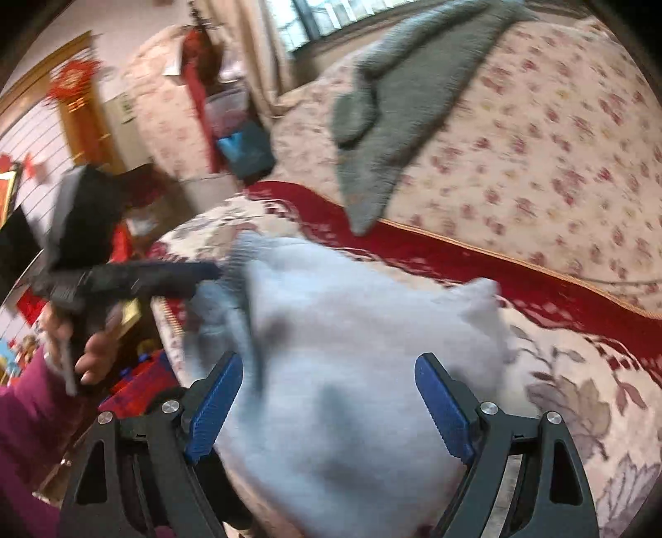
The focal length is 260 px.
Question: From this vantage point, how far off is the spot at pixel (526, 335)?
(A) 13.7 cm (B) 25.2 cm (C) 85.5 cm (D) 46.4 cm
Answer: (B)

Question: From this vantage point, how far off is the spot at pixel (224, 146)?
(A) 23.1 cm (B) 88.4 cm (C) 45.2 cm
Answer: (B)

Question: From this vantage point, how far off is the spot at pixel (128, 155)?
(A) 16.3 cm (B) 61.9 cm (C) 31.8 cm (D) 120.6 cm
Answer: (D)

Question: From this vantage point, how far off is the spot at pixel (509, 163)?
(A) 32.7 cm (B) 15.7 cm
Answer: (A)

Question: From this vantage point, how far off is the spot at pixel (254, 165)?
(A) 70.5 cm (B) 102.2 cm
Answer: (B)

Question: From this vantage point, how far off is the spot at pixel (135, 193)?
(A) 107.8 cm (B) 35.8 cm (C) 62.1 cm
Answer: (A)

